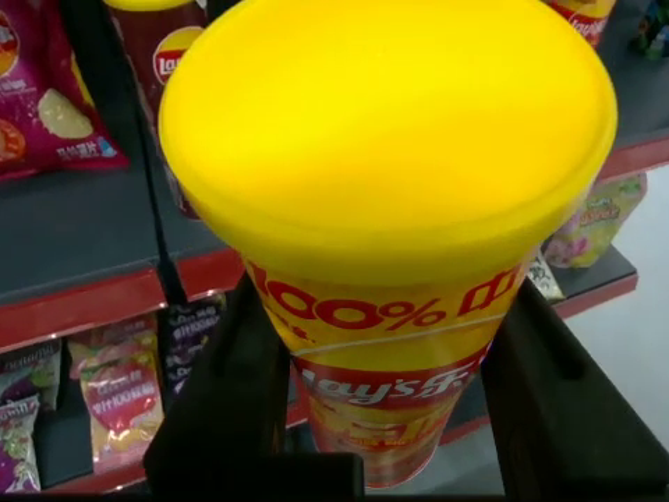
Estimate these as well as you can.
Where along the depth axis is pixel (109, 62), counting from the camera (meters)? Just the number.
0.556
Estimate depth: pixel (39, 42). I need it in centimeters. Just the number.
45.2
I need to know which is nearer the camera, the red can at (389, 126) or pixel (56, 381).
red can at (389, 126)
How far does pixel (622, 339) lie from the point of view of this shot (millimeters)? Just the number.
1476
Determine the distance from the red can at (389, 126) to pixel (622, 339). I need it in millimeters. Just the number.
1740
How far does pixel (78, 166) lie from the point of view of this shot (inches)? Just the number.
19.5
